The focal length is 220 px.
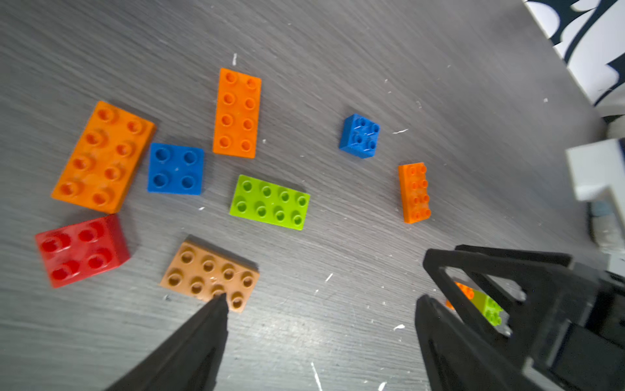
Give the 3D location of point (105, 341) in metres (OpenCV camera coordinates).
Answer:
(-0.145, 0.098, 0.149)

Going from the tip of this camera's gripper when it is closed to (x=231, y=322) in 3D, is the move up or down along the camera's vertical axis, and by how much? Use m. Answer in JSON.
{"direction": "down", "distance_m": 0.054}

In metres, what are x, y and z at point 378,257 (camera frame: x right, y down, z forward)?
(0.067, 0.071, 0.241)

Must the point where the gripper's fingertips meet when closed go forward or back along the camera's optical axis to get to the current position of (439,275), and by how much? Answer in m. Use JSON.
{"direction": "forward", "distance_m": 0.070}

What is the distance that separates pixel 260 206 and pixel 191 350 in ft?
0.371

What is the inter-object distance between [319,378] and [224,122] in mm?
236

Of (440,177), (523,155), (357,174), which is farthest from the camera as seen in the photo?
(523,155)

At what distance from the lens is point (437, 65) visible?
28.9 centimetres

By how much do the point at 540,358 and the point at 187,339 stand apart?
164mm

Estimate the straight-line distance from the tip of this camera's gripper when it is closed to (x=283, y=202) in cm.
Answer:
10.3

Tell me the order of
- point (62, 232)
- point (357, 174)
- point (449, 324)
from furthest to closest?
point (357, 174) → point (62, 232) → point (449, 324)

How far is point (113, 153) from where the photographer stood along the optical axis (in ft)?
0.473

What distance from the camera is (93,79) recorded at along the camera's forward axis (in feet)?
0.487

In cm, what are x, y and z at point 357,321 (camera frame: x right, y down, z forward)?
(4.2, 13.0, 22.9)

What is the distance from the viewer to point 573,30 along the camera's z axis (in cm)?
41.8

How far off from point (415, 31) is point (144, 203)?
335 mm

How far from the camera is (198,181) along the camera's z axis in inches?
6.12

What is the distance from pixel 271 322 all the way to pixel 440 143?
0.278 metres

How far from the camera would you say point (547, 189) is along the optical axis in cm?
40.1

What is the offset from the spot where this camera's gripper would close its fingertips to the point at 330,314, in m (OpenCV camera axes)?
(0.012, 0.067, 0.122)

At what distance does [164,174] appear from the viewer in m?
0.145

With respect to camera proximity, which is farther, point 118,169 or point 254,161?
point 254,161

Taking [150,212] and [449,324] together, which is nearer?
[449,324]

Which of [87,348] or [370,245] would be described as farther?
[370,245]

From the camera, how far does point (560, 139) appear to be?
0.425m

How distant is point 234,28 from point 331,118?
0.361ft

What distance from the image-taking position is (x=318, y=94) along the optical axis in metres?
0.216
